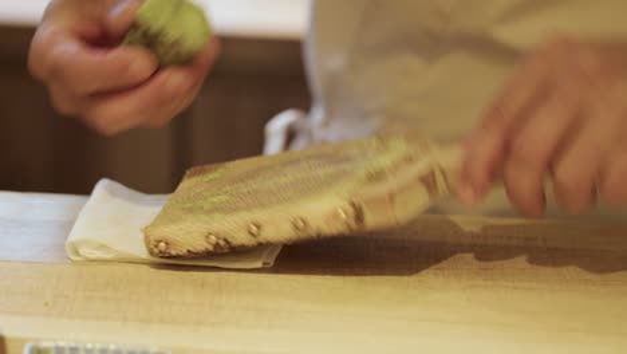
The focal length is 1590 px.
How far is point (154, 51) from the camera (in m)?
0.818
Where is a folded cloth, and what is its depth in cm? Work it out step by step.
Position in the image: (125, 231)
Edges: (77, 220), (272, 263)
Apparent span = √((272 − 77)² + (263 − 220)²) = 200 px
Physical span ≈ 10.1 cm
Distance = focal length × physical span / apparent span = 1590 × 10.1 / 200 = 80.3 cm
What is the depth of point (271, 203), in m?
0.766
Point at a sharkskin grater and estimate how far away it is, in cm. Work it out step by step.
Position in the image: (302, 195)
Edges: (144, 229), (457, 165)
Apparent span = √((457 − 144)² + (229 − 165)²) = 319 px
Physical span ≈ 15.4 cm
Distance = focal length × physical span / apparent span = 1590 × 15.4 / 319 = 76.8 cm
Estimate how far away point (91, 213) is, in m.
0.815
